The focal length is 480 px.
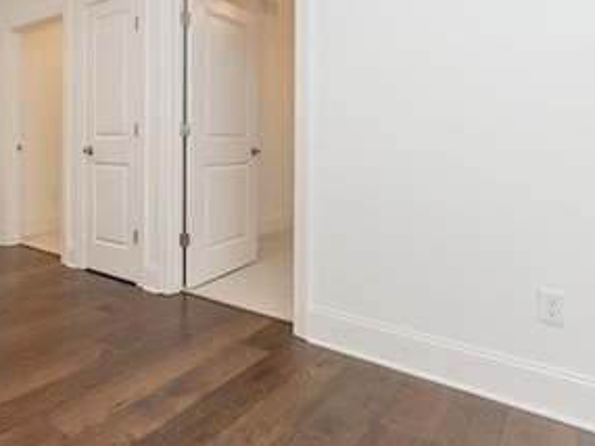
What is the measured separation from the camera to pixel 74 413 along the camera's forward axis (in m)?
1.70

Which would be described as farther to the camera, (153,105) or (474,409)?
(153,105)

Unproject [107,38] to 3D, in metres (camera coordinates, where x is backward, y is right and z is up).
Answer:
(-2.96, -1.32, 1.27)

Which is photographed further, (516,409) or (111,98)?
(111,98)

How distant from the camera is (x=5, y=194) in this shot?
3.95m

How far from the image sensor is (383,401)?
201 cm

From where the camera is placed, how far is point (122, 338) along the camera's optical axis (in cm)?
232

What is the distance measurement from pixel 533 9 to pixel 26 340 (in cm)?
256

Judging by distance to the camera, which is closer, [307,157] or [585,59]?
[585,59]

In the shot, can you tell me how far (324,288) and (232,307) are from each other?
678 mm

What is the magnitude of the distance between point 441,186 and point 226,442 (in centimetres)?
125

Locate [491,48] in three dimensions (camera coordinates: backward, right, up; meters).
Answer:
(-1.91, 0.71, 0.69)

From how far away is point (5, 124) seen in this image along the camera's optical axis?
3.86 meters

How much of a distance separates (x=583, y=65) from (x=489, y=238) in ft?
2.27

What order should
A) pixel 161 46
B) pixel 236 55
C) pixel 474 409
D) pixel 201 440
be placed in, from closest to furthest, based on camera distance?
pixel 201 440 → pixel 474 409 → pixel 161 46 → pixel 236 55

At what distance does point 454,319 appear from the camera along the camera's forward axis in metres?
2.15

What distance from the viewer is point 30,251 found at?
386cm

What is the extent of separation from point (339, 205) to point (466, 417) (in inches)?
36.3

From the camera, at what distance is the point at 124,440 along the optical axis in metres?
1.59

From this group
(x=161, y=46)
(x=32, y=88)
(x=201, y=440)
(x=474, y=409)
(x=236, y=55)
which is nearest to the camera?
(x=201, y=440)

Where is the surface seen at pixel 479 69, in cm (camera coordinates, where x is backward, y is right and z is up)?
(-194, 67, 62)

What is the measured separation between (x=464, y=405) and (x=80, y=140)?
279cm

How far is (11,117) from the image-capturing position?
12.7 ft
